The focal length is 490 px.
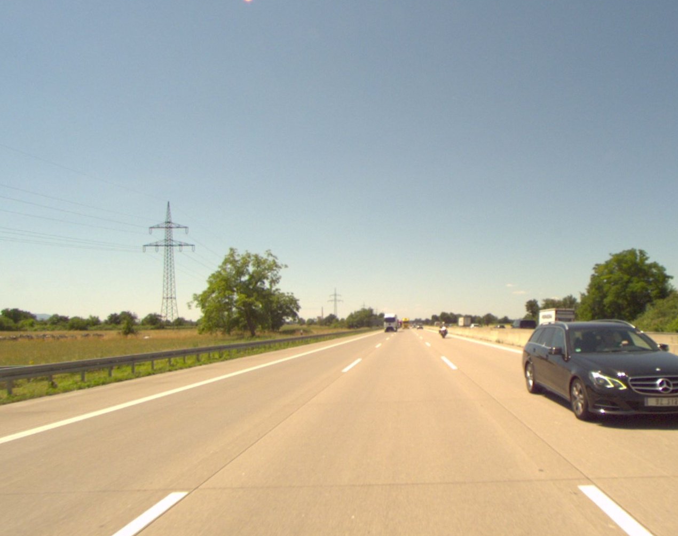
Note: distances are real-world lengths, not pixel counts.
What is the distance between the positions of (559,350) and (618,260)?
230 feet

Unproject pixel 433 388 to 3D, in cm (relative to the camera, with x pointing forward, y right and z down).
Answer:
(1161, 240, 300)

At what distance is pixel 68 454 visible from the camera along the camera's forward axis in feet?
23.0

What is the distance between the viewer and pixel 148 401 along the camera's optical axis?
11.9m

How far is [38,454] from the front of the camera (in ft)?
23.5

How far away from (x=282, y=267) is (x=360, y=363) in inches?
1897

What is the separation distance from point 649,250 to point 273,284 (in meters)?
55.6

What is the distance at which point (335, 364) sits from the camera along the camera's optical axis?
2021cm

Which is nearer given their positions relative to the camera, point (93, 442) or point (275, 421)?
point (93, 442)

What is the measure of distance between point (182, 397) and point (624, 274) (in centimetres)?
7257

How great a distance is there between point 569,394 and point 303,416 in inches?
223

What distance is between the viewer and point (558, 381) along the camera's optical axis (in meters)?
9.22

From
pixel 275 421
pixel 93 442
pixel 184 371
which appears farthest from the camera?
pixel 184 371

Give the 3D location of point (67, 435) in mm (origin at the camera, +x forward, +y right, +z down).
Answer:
(8346, -4373, 2789)

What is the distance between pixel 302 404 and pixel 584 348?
647 centimetres

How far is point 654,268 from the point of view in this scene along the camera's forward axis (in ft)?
242

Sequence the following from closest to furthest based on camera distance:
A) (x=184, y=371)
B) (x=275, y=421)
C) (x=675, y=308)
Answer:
(x=275, y=421), (x=184, y=371), (x=675, y=308)

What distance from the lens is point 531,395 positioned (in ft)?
32.4

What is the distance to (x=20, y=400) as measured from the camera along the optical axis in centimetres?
1260

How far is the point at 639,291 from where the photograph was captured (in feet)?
216

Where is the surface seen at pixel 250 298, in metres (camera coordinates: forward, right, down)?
(60.40, -10.25, 3.97)

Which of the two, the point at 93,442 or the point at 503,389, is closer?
the point at 93,442

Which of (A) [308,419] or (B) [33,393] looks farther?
(B) [33,393]
